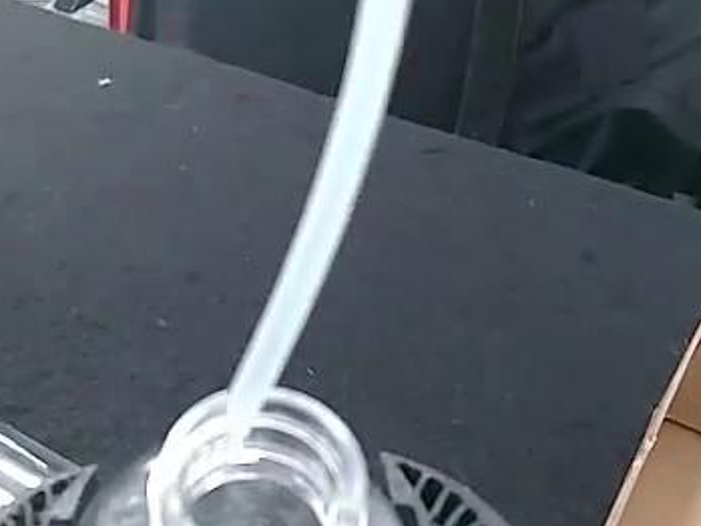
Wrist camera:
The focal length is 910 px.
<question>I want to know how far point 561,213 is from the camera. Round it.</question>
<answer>About 42 cm.</answer>
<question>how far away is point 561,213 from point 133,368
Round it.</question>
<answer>About 21 cm.</answer>
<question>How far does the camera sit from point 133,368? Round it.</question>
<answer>About 34 cm.</answer>
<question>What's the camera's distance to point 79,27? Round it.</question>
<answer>About 52 cm.</answer>
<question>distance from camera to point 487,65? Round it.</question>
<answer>About 75 cm.</answer>
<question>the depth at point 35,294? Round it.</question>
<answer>About 36 cm.</answer>
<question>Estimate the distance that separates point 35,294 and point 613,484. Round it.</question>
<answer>About 23 cm.</answer>
